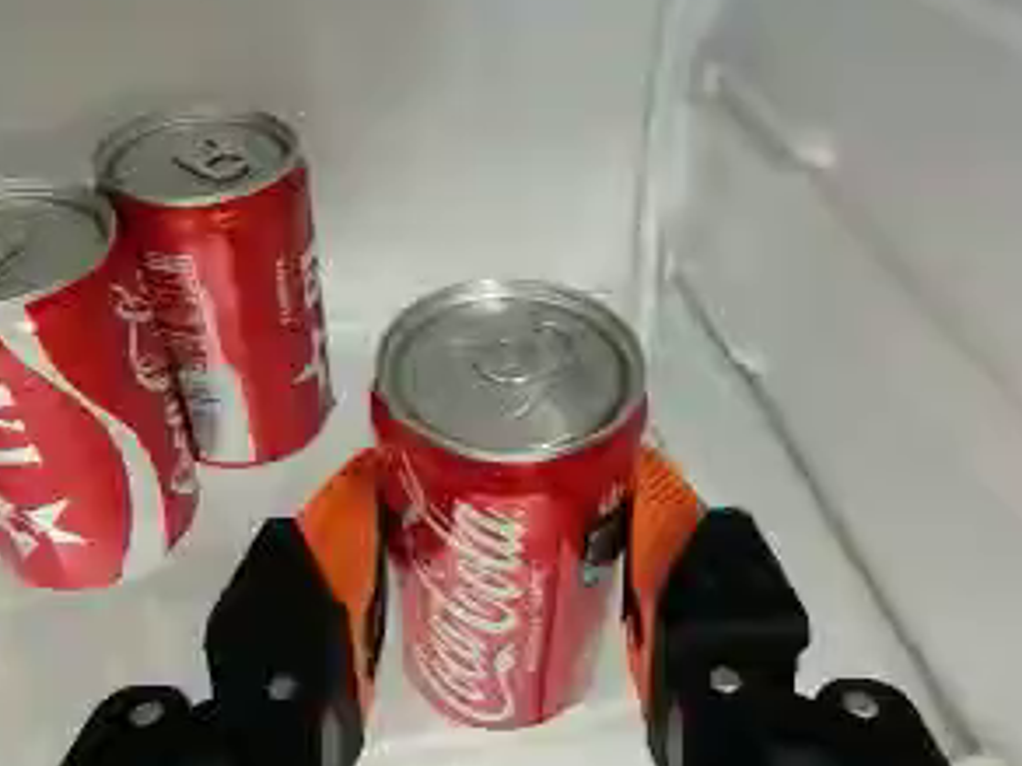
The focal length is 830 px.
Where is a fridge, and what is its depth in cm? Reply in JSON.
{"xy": [1006, 1], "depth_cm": 18.2}
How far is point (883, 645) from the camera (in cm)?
24.8
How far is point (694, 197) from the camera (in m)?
0.343
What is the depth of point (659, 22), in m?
0.309
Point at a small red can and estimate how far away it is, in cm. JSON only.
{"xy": [204, 183], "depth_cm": 22.0}
